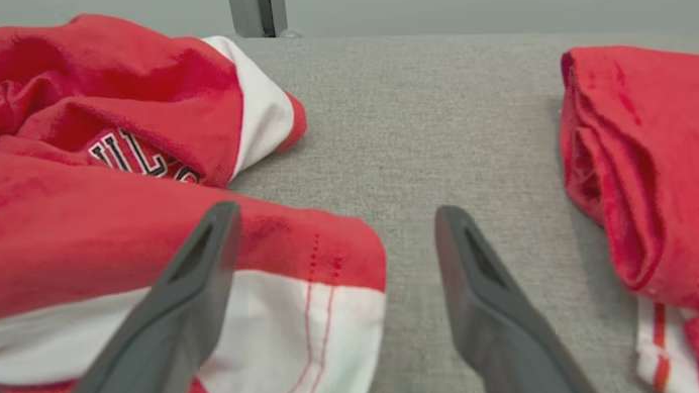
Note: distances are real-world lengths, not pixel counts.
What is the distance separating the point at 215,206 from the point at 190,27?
607mm

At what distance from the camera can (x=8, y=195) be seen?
0.143m

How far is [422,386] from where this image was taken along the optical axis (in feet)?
0.455

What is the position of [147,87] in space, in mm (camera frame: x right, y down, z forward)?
(-87, -48, 212)

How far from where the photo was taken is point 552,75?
28.2 cm

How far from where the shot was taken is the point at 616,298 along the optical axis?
0.520ft

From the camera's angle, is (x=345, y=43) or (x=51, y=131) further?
(x=345, y=43)

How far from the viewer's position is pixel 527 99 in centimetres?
25.8

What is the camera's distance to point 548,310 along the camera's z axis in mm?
156

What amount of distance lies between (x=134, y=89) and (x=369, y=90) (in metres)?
0.120

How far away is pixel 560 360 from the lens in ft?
0.235

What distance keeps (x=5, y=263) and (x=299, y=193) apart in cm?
10.6

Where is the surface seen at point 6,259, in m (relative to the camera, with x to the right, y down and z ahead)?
(-0.081, 0.015, 0.116)

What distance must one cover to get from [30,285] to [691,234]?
177 mm

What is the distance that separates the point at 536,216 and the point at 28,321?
165mm

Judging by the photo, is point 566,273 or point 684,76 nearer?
point 566,273

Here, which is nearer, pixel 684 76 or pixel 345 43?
pixel 684 76

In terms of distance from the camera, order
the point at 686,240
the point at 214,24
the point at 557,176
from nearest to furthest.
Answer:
the point at 686,240
the point at 557,176
the point at 214,24

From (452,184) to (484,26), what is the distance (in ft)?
1.597

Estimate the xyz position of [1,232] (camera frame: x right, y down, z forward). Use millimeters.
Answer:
(-96, 10, 134)

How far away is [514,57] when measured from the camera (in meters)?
0.308

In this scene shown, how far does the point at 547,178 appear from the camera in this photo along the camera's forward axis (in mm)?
203

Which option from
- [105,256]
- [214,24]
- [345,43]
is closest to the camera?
[105,256]
